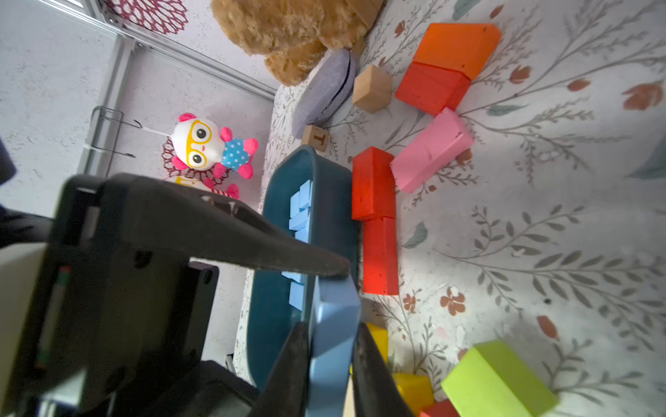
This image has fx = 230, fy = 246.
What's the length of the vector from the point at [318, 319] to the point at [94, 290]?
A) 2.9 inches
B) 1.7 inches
A)
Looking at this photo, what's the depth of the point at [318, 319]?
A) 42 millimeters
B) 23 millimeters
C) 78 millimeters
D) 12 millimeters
C)
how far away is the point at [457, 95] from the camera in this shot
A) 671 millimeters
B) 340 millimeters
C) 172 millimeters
C)
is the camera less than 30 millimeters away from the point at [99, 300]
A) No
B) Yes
A)
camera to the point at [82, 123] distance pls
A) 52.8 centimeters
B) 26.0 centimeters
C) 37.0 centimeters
A)
